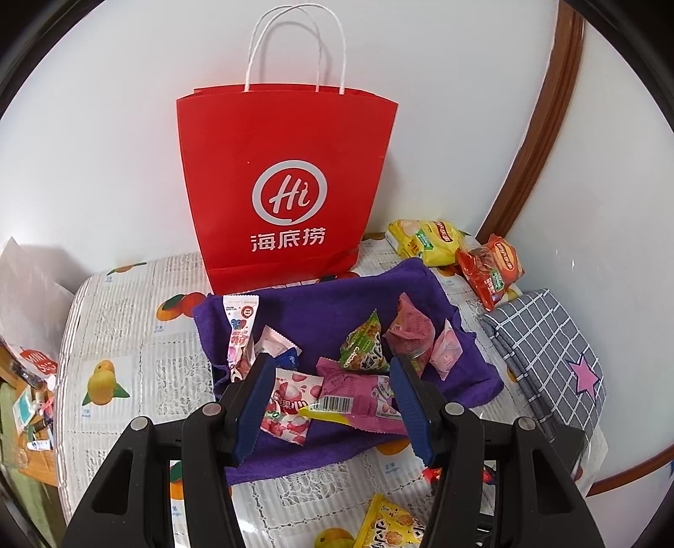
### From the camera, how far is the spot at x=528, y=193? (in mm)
496 millimeters

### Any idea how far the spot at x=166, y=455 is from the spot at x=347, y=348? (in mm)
211 millimeters

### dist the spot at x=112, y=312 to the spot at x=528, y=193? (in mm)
921 millimeters

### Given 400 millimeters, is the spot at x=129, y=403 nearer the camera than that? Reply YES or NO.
YES

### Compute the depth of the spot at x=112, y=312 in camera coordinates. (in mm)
294 millimeters

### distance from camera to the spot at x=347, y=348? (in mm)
259 millimeters

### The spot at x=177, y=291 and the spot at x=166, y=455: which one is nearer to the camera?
The spot at x=166, y=455

